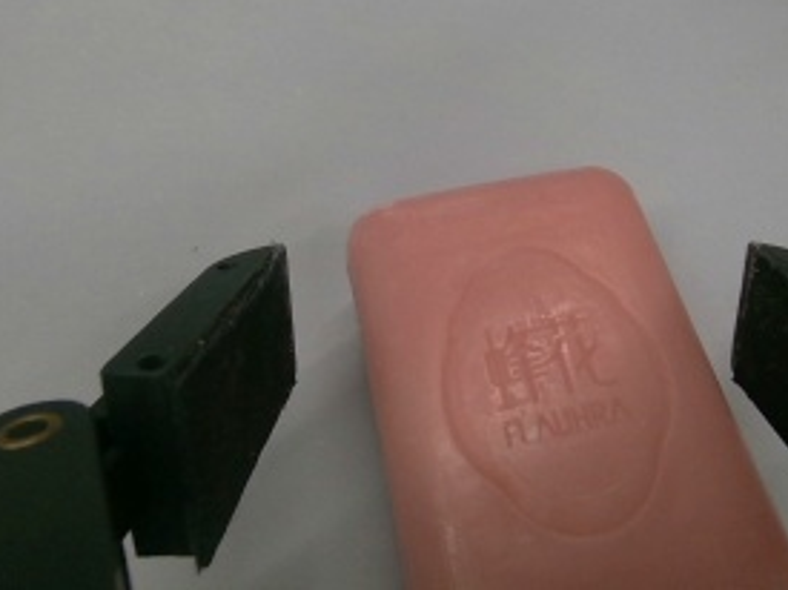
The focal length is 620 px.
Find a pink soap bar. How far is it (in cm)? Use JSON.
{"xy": [574, 479], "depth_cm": 8.3}
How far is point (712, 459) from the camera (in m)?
0.09
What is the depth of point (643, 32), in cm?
16.6
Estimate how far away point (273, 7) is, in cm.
17.0
